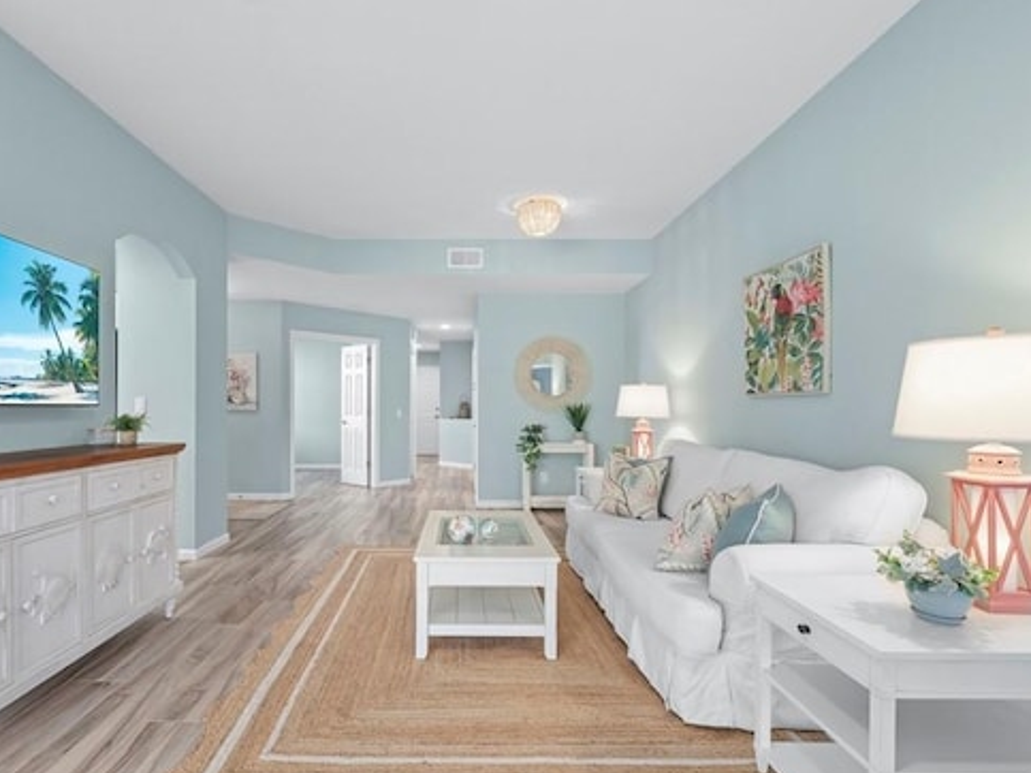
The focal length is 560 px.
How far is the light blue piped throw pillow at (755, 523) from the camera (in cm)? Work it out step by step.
Edges: (716, 536), (797, 523)
Actual size ≈ 31.3 cm
Apparent size = √((797 − 716)² + (536 − 523)²) = 82 px
Depth = focal length × actual size / apparent size = 560 × 31.3 / 82 = 213.8 cm
